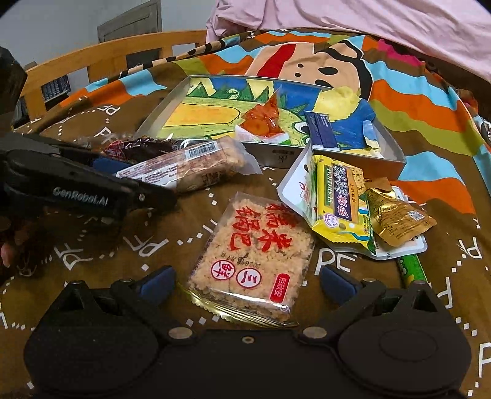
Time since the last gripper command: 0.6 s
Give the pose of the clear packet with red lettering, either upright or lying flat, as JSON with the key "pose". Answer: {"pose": "lying flat"}
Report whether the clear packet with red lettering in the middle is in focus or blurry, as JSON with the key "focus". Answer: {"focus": "in focus"}
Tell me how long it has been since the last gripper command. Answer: It has been 0.6 s since the last gripper command.
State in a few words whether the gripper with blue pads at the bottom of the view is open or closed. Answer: Open, jaws wide apart
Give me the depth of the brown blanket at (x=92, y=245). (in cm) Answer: Roughly 15.6 centimeters.
